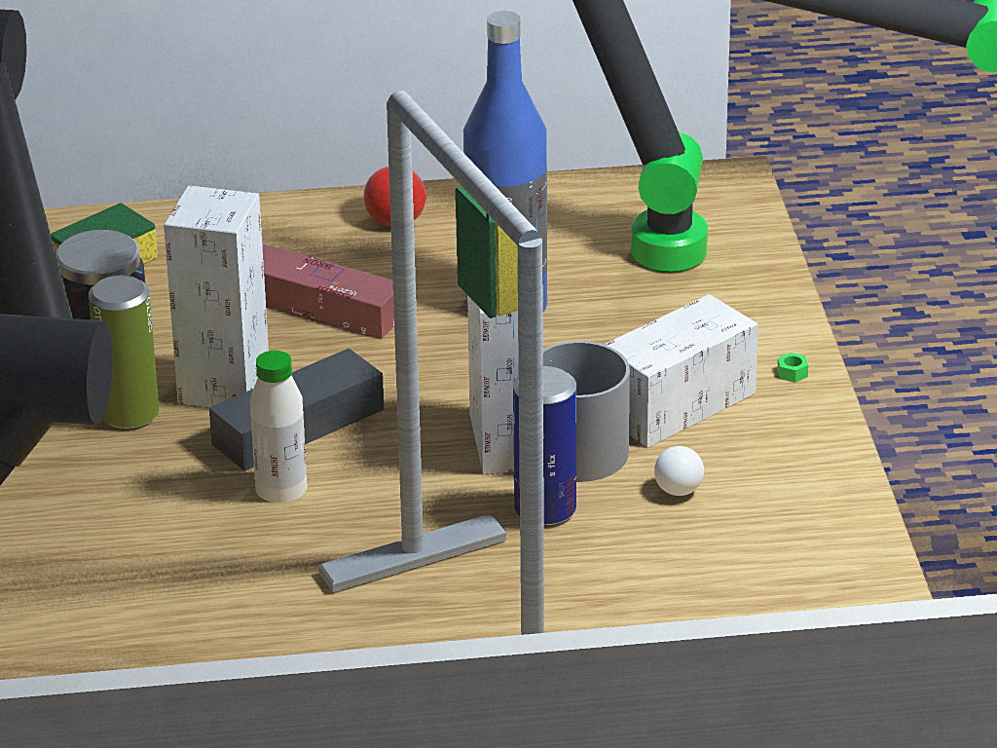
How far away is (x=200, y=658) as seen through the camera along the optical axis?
2.685 metres

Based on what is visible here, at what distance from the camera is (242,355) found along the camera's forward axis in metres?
2.939

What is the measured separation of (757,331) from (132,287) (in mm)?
554

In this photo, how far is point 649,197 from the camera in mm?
3119

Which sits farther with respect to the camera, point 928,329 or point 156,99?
point 928,329

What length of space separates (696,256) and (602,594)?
51.3 centimetres

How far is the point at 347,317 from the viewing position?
307.6 centimetres

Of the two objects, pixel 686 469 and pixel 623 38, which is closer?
pixel 686 469

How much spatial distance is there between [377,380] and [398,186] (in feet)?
1.329

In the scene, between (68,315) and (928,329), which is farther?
(928,329)

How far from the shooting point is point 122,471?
9.518ft

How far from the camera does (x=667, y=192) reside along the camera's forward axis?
3113 mm

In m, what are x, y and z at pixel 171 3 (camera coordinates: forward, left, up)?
(3.457, 0.340, 0.386)

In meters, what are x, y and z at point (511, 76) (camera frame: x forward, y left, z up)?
(2.967, -0.012, 0.266)

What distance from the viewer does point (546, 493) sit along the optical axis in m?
2.804

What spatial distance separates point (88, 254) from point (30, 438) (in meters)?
0.546

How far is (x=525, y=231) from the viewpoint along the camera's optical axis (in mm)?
2370

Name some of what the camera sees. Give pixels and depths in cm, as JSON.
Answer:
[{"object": "nut", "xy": [793, 367], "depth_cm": 299.9}, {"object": "box", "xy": [687, 367], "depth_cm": 290.9}]
